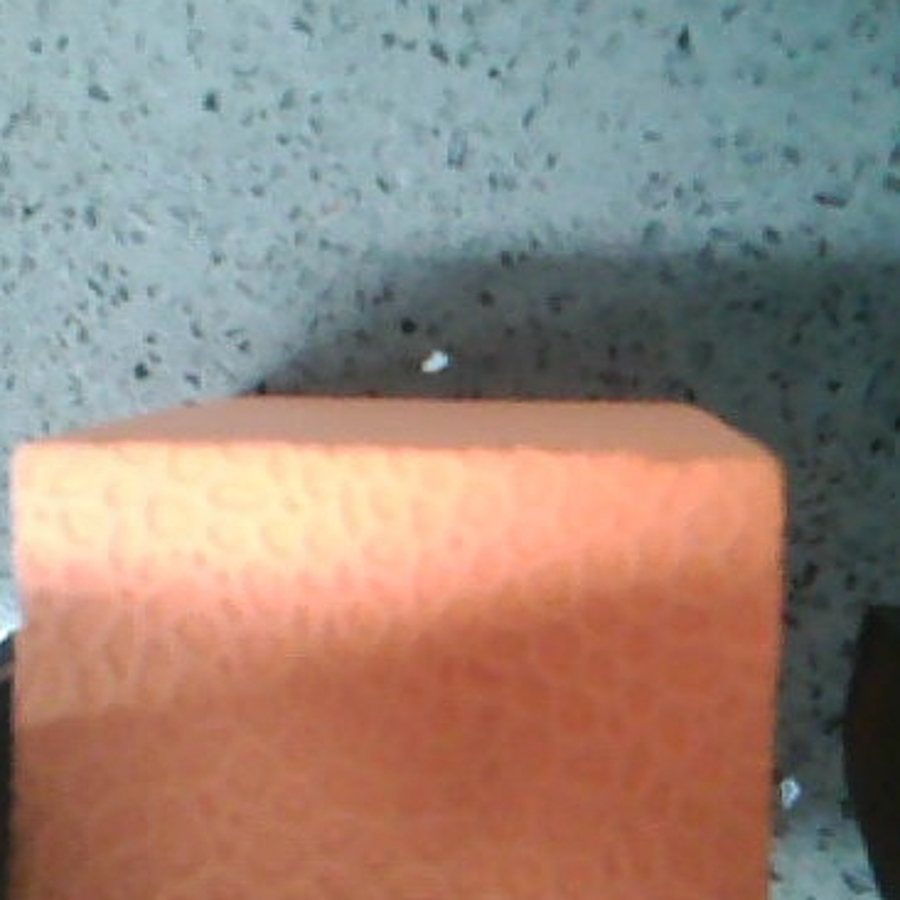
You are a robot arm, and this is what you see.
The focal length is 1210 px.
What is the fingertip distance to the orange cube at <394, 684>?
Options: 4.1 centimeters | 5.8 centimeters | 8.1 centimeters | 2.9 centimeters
2.9 centimeters

